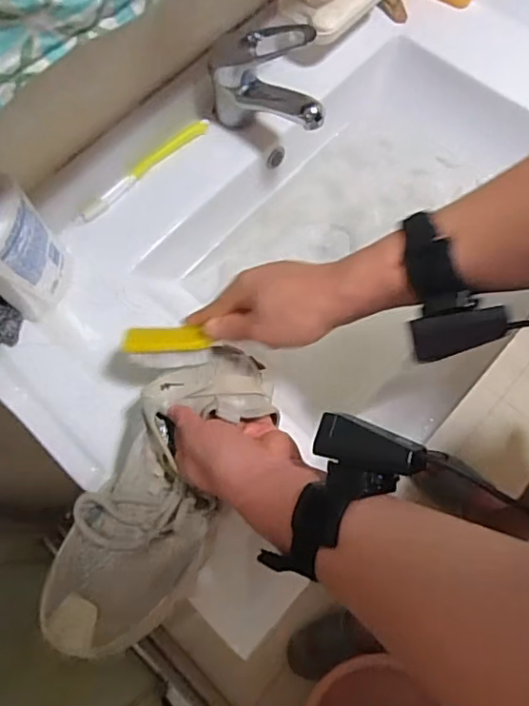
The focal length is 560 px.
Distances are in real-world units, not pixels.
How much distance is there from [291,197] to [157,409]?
14.66 inches

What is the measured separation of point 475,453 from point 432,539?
46.01 inches

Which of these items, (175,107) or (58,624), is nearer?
(58,624)

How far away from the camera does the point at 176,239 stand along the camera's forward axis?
65.9 cm

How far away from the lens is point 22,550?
3.706 ft

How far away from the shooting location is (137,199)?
64.9 cm

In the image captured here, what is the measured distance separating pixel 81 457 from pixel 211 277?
0.918 ft

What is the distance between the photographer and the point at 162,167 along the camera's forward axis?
0.655m

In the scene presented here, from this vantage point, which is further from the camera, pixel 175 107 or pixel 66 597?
pixel 175 107

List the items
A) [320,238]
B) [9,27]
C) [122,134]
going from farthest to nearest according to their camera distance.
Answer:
[320,238] → [122,134] → [9,27]

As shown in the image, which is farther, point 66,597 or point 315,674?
point 315,674

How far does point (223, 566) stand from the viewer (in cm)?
52.6

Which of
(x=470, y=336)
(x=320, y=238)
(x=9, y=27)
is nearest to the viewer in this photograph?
(x=9, y=27)

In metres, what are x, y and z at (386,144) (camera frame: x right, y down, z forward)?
(0.166, -0.284, 0.751)

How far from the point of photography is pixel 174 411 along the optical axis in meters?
0.491

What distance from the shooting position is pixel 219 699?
3.787ft

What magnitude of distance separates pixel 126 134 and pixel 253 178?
158mm

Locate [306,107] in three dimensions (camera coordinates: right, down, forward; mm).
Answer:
(43, -253, 567)

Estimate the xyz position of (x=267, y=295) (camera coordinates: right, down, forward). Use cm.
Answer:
(0.3, -4.5, 44.0)

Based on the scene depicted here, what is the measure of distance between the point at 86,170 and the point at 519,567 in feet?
1.848

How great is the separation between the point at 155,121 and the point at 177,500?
1.399 ft

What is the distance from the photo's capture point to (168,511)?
18.67 inches

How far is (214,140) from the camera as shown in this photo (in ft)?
2.187
